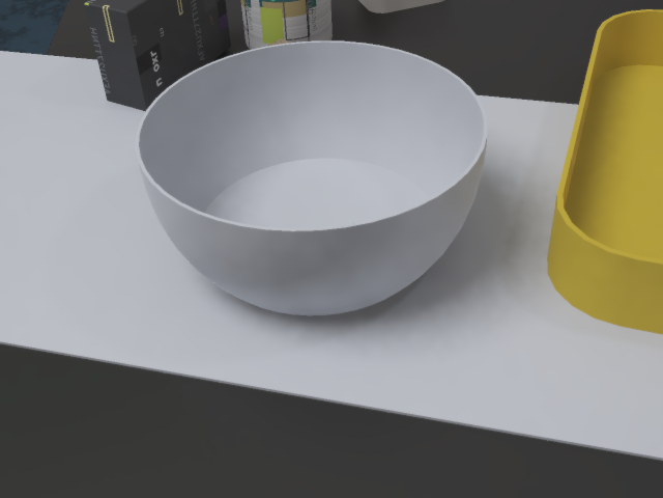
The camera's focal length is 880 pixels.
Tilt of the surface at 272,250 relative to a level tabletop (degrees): 87 deg
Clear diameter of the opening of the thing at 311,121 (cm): 17.2 centimeters
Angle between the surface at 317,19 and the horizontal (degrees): 90 deg
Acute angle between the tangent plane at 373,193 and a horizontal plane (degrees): 0 deg
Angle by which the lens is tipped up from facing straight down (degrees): 50 deg
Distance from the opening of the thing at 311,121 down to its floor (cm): 6.7 centimeters
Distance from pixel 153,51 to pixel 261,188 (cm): 14.4 centimeters
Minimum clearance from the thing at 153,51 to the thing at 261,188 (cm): 9.6 centimeters
